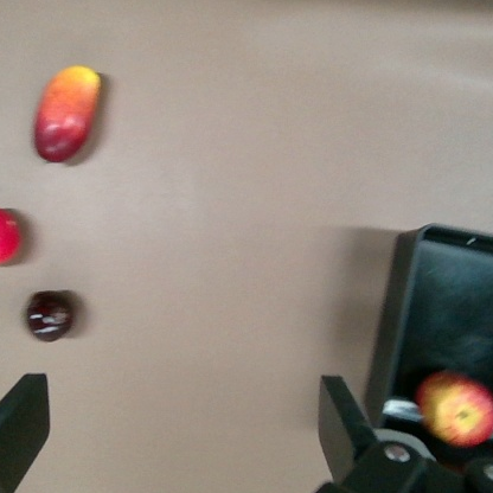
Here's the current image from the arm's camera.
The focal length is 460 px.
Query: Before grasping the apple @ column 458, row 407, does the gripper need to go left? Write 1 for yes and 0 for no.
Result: 0
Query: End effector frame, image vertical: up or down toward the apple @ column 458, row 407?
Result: Down.
